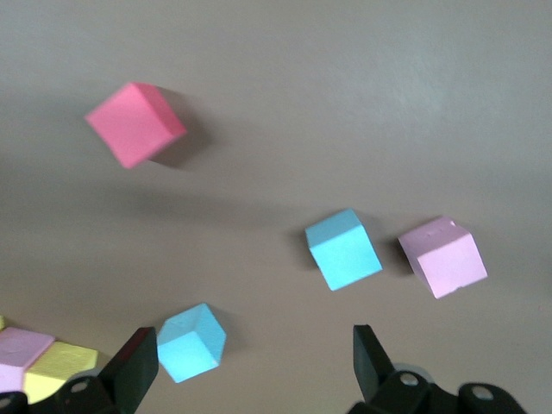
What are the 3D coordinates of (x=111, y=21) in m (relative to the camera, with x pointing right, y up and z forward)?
(-0.173, 0.195, 0.343)

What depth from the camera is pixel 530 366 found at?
1.547 feet

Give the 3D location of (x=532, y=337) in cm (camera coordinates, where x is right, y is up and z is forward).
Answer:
(35.1, -17.9, 45.7)

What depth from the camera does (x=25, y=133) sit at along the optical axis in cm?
38.0

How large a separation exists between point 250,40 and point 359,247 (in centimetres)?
24.7

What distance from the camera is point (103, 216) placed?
0.41m

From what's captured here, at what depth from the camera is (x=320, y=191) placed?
39.7 centimetres

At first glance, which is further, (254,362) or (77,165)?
(254,362)

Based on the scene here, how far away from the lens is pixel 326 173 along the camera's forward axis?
1.281ft

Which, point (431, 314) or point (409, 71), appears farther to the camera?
point (431, 314)

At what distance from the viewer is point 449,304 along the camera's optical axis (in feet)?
1.45

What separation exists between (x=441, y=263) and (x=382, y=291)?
3.94 inches

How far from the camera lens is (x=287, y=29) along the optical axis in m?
0.34

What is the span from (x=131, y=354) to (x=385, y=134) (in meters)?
0.34

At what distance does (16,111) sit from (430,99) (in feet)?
1.52

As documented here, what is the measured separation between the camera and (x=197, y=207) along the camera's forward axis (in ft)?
1.33

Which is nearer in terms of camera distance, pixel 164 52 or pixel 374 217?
pixel 164 52

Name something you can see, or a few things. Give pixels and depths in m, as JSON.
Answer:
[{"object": "pink cube", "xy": [442, 258], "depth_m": 0.357}, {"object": "light blue cube", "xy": [343, 247], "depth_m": 0.355}]
